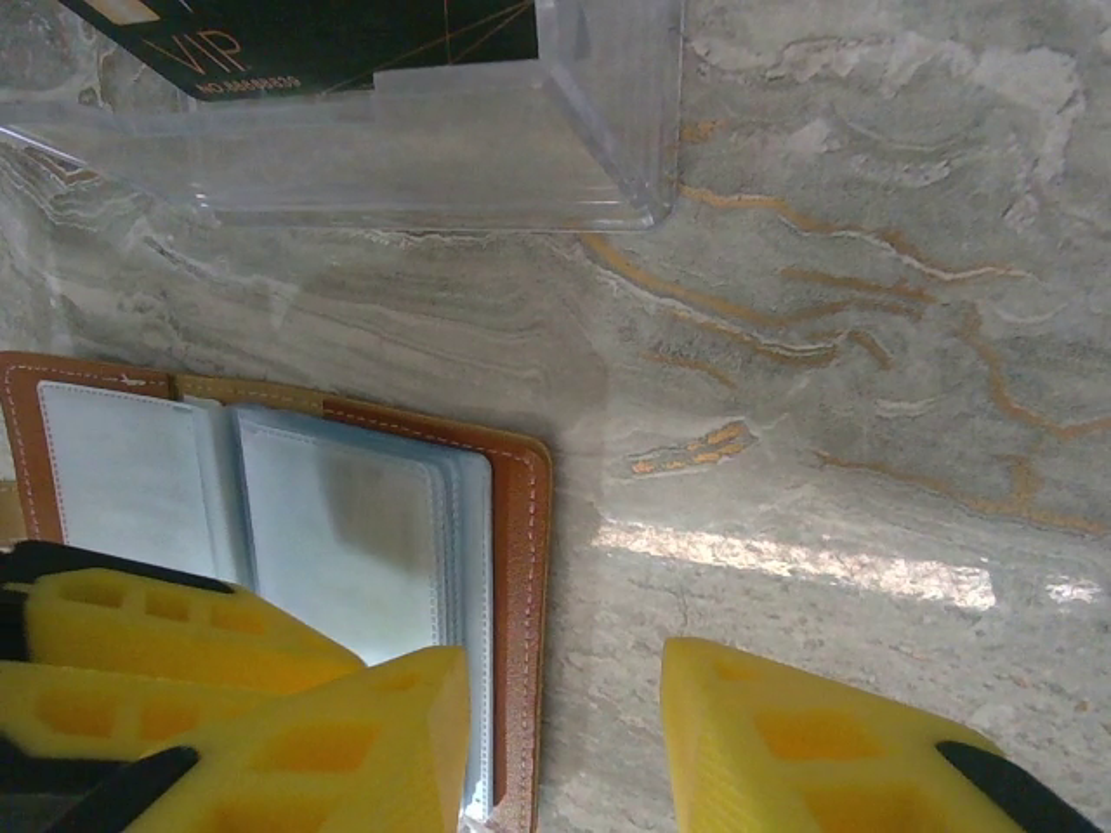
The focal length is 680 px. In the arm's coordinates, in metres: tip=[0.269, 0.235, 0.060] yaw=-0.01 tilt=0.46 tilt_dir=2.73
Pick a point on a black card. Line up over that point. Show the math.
Black card: at (221, 51)
Where the gripper would land: (659, 538)
Error right in the picture ≈ -0.073 m
Error up in the picture ≈ 0.091 m
Picture right, in the arm's axes = (cos(yaw), sin(yaw)) = (cos(-0.01), sin(-0.01)) = (1.000, -0.010)
Picture up, in the arm's axes = (-sin(yaw), cos(yaw)) = (0.010, 1.000)
Move = error right · picture right + error up · picture up = -0.073 · (1.000, -0.010) + 0.091 · (0.010, 1.000) = (-0.072, 0.092) m
Goal = tip + move = (0.269, 0.235) + (-0.072, 0.092) = (0.197, 0.327) m
Length of the move = √((-0.072)² + 0.092²) = 0.117 m
Lined up to begin with (within 0.02 m)? 0.117 ≥ 0.02, so no
